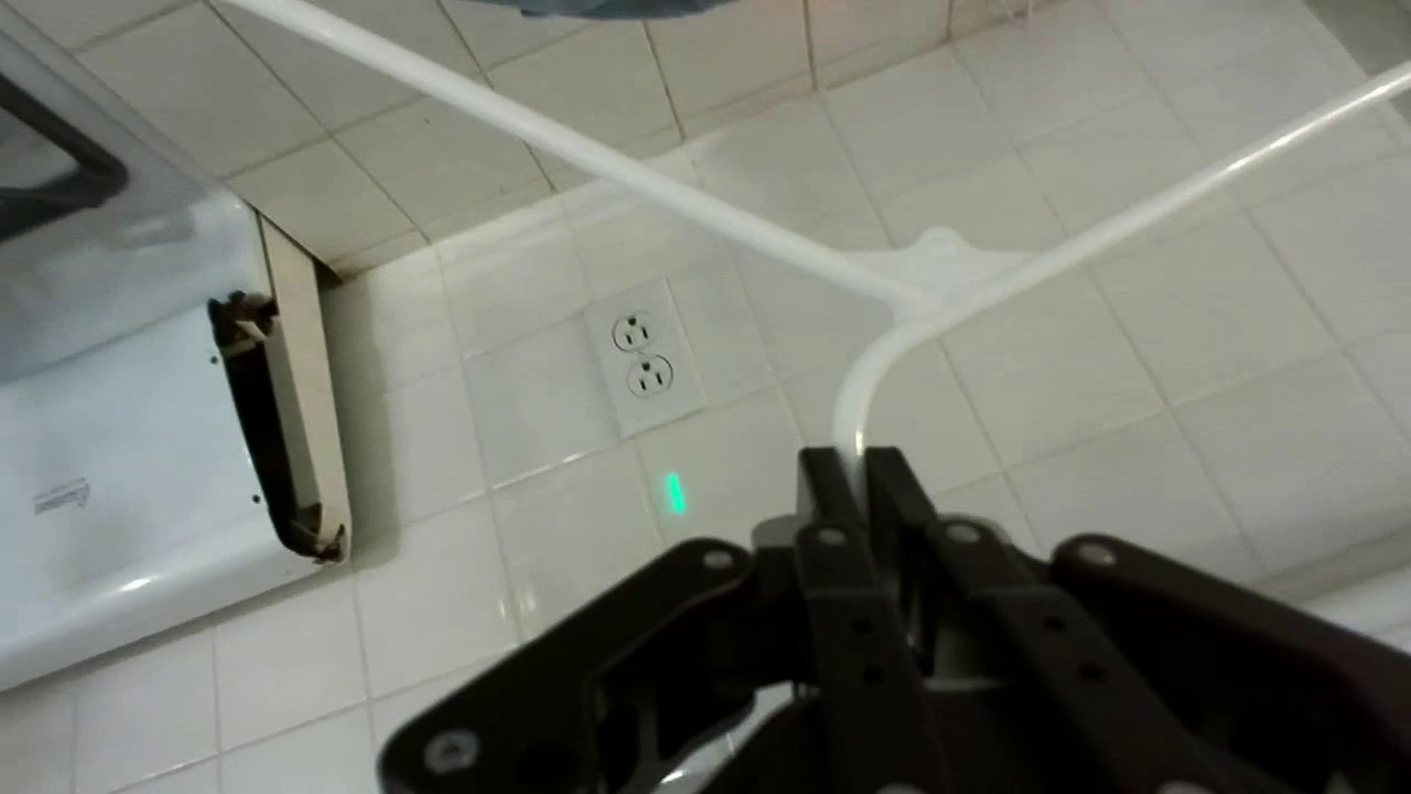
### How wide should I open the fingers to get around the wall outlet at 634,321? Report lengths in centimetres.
Approximately 6.9 centimetres.

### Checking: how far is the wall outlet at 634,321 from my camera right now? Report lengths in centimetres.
The depth is 64.5 centimetres.

